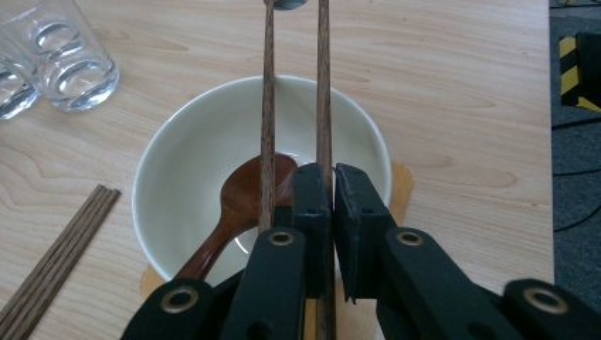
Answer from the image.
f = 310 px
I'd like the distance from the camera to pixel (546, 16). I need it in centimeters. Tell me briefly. Along the camera's viewing axis, pixel (546, 16) is 28.0 cm out.
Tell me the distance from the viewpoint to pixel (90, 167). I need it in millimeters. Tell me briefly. Relative to the camera, pixel (90, 167) sits at a depth of 237 mm.
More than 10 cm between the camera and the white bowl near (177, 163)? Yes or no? yes
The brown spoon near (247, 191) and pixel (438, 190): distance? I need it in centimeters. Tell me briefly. The brown spoon near (247, 191) and pixel (438, 190) are 12.6 cm apart.
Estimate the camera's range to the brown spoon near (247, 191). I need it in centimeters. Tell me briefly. The estimated depth of the brown spoon near (247, 191) from the camera is 17.3 cm.
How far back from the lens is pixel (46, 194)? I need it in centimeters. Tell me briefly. Seen from the camera, pixel (46, 194) lies at a depth of 22.8 cm.
